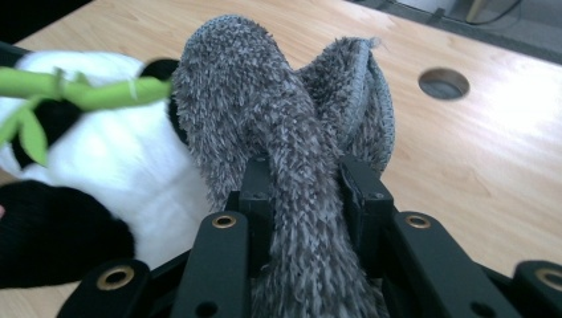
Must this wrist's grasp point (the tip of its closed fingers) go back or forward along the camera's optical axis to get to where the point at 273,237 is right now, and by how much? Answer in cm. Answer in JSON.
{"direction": "back", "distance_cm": 3.6}

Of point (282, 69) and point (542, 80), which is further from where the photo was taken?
point (542, 80)

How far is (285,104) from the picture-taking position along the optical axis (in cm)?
9.7

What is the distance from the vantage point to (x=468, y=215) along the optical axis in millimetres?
226

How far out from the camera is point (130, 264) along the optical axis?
0.199 feet

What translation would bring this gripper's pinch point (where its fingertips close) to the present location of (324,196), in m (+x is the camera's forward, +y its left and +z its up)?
(-0.034, -0.003, -0.004)

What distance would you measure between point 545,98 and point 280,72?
0.306m

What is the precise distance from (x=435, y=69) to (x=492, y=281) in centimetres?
30.9

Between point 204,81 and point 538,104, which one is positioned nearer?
point 204,81

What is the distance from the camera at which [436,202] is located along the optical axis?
0.768 feet

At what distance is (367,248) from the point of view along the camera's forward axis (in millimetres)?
76

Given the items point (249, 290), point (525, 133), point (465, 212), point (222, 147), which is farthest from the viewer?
point (525, 133)

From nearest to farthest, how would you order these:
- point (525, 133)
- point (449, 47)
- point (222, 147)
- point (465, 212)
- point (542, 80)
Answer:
point (222, 147) < point (465, 212) < point (525, 133) < point (542, 80) < point (449, 47)

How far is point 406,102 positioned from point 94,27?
468mm

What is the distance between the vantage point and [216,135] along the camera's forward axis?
11.5cm

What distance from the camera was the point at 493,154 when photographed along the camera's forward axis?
0.826 feet

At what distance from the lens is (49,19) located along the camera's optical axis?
516mm

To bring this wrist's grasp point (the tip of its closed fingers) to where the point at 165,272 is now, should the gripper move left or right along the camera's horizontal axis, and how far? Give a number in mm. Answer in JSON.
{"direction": "left", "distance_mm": 35}

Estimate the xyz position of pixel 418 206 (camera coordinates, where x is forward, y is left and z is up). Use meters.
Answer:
(0.234, -0.112, -0.039)

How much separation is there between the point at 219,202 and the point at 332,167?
4.2cm

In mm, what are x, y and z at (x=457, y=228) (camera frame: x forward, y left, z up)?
(221, -137, -54)

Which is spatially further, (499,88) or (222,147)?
(499,88)

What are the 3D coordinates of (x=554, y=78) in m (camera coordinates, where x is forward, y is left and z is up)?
(0.289, -0.276, 0.081)

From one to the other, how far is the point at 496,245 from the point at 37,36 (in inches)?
25.32

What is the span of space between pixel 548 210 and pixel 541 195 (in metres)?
0.012

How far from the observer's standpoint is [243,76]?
0.379 feet

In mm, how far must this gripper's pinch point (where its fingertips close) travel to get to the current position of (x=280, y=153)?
28
